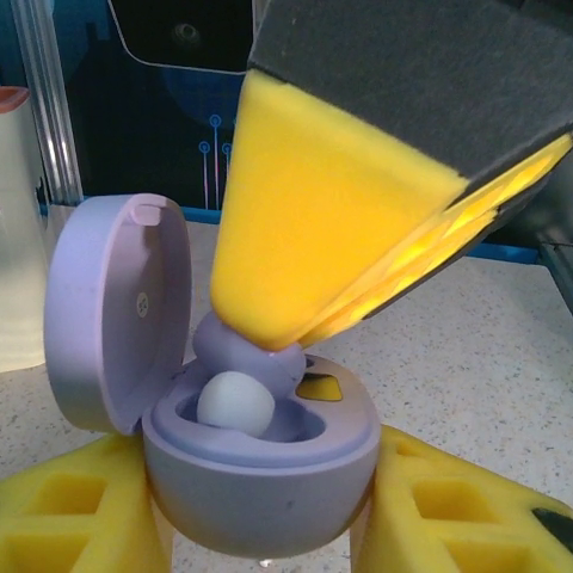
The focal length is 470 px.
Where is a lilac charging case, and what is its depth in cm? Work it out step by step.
Pixel: (275, 494)
Edge pixels: (54, 250), (345, 528)
Apparent size = sqrt((345 - 54)^2 + (528 - 250)^2) = 402 px
True size ≈ 5.6 cm
Depth = focal length * true size / apparent size = 470 * 5.6 / 402 = 6.5 cm
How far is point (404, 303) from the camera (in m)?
0.471
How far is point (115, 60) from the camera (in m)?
0.675
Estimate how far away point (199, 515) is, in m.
0.063
